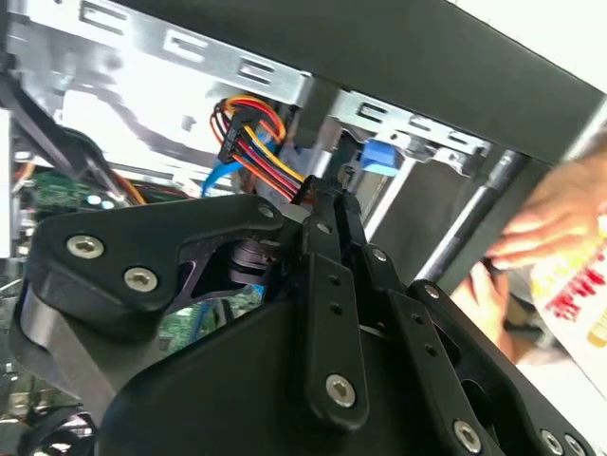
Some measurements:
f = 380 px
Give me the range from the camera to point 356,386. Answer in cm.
6.5 cm
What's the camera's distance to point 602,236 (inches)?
23.6 in
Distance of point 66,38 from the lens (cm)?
19.1 cm
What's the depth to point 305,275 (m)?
0.090 m
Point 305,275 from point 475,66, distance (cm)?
10.7 cm
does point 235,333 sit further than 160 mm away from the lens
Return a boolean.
false
